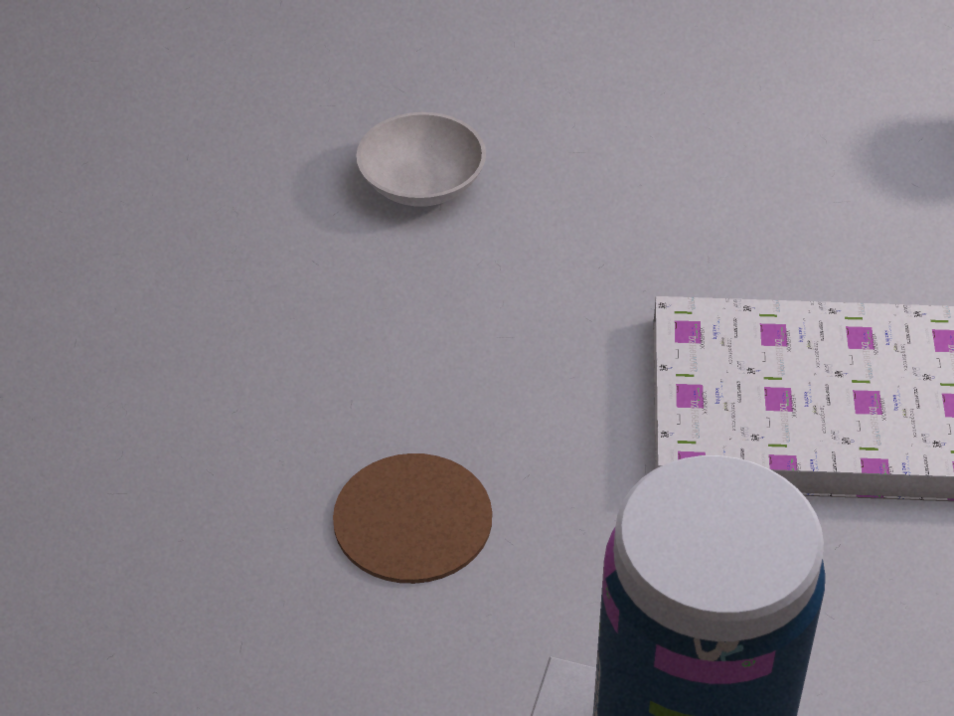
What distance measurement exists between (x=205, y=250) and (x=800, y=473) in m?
0.435

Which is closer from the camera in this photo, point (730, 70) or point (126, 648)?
point (126, 648)

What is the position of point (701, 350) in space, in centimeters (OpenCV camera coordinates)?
(14.1, -0.5, 116.8)

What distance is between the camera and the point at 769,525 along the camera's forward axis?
0.601 meters

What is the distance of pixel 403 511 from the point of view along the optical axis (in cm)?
110.8

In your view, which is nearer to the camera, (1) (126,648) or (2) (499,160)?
(1) (126,648)

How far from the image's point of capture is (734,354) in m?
1.165

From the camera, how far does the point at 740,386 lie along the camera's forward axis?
1.147 metres

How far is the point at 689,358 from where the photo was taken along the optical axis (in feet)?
3.816

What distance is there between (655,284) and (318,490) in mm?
277

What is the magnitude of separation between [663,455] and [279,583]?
0.785ft

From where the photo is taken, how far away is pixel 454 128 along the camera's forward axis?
4.321 ft

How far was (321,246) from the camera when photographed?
1.269 meters

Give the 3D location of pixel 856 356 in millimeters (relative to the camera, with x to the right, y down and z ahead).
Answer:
(238, -1, 1163)

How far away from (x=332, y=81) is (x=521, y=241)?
0.223 metres

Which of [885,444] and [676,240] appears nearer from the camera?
[885,444]

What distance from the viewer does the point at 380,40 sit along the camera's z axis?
4.668ft

